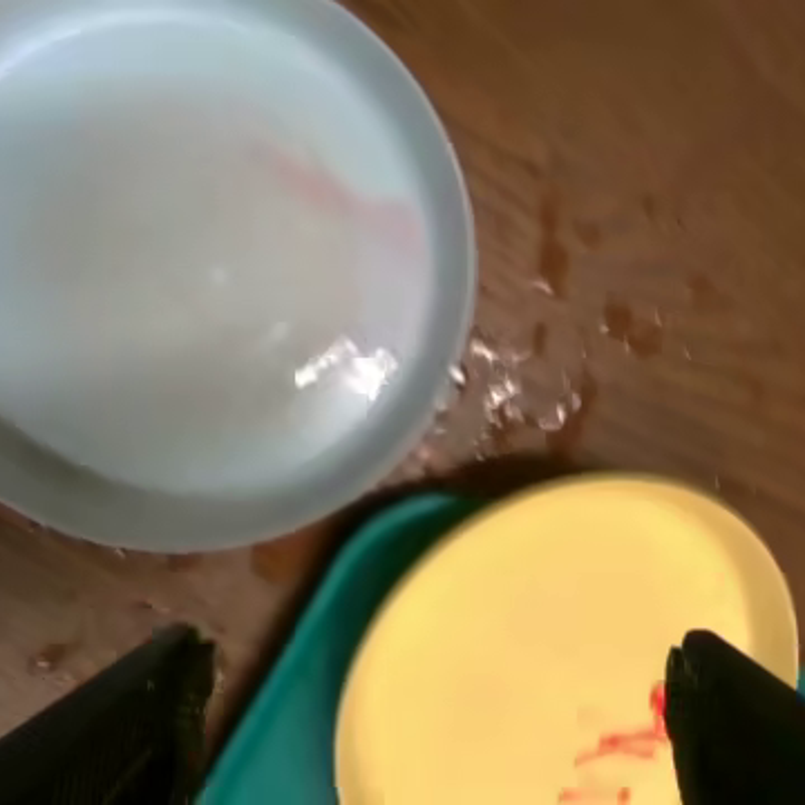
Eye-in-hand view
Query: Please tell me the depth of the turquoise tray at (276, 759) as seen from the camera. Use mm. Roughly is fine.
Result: 261
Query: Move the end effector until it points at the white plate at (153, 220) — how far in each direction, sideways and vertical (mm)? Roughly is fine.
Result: left 92 / up 23
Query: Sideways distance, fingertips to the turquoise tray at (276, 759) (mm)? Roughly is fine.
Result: left 59
